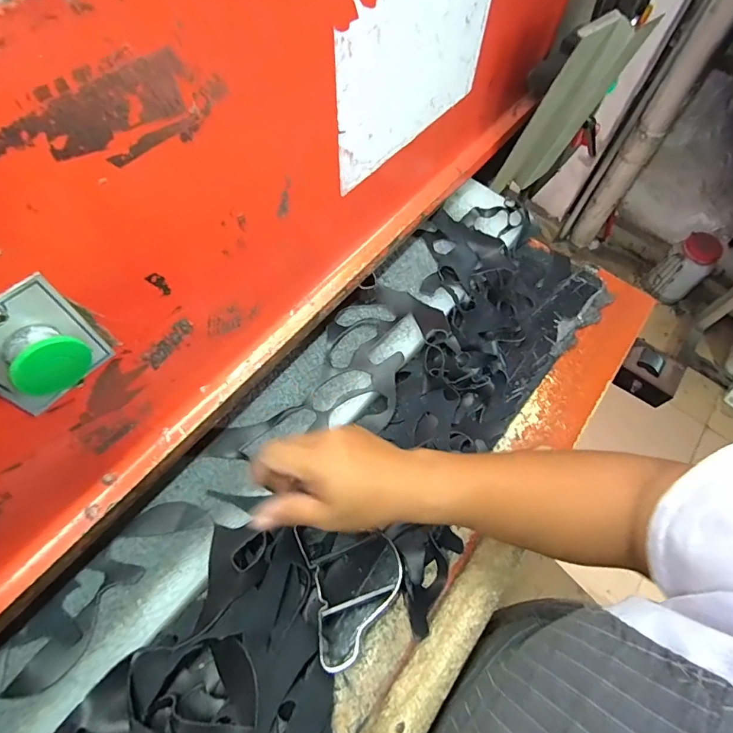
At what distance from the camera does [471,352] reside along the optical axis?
552 millimetres

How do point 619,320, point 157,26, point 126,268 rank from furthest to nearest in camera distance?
point 619,320
point 126,268
point 157,26

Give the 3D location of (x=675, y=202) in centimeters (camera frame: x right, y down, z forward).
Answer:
(126.8, -67.3, 172.3)

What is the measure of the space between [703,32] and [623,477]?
1584mm

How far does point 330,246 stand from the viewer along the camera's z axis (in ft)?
2.109

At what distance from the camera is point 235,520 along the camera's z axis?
0.455 meters

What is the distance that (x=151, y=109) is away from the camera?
24.7 centimetres

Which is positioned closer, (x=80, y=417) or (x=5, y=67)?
(x=5, y=67)

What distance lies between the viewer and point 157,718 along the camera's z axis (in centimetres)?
41.2

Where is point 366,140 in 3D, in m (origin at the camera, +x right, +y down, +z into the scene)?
(0.002, -0.217, 0.424)

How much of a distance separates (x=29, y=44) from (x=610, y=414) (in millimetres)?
2008

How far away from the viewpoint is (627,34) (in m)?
0.541

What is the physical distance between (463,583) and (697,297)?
80.40 inches

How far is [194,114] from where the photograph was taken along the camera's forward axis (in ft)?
0.881

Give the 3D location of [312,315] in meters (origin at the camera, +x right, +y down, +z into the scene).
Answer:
(-0.058, -0.058, 0.509)

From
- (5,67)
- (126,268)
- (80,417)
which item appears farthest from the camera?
(80,417)

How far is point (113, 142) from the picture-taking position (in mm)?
243

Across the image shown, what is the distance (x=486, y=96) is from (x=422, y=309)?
29.8 cm

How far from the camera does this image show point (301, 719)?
395mm

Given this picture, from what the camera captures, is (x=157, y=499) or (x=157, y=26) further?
(x=157, y=499)

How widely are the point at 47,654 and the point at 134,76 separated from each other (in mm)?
449

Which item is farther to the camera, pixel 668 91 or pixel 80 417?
pixel 668 91

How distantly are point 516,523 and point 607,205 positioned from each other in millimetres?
1943
